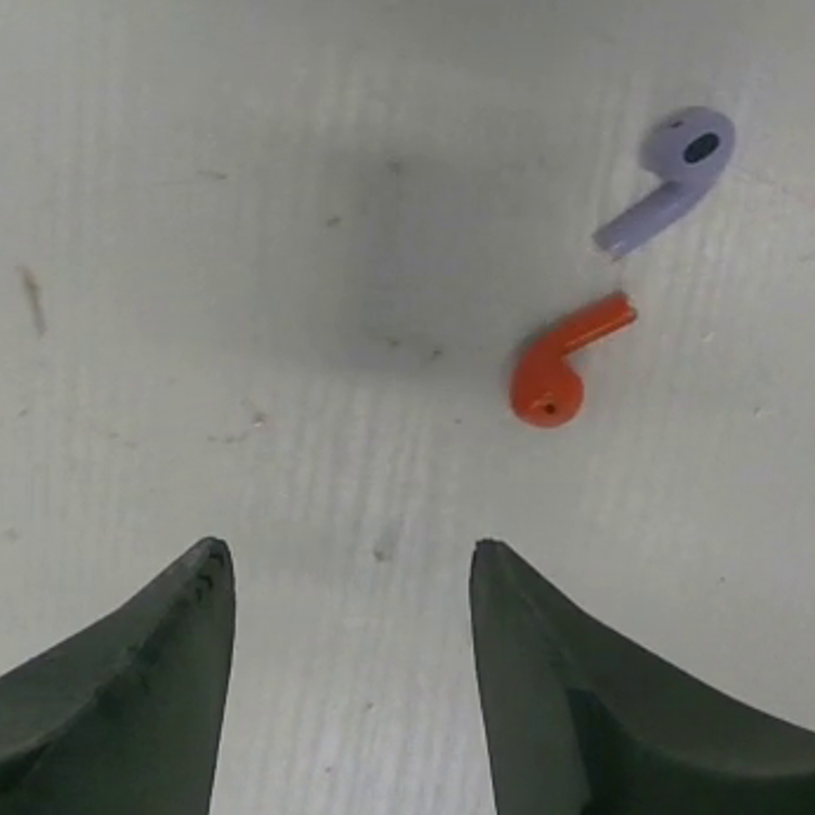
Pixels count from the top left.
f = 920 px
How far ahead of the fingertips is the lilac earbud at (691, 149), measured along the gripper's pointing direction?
2.6 in.
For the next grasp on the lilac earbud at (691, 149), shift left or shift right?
Right.
